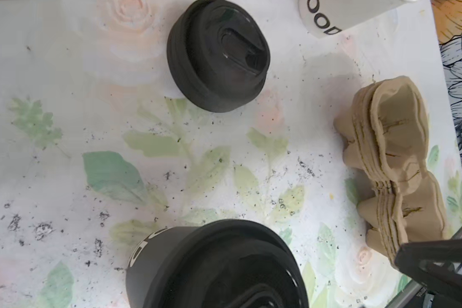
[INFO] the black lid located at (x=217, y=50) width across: 3.4 inches
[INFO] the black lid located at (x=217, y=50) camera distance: 8.9 inches
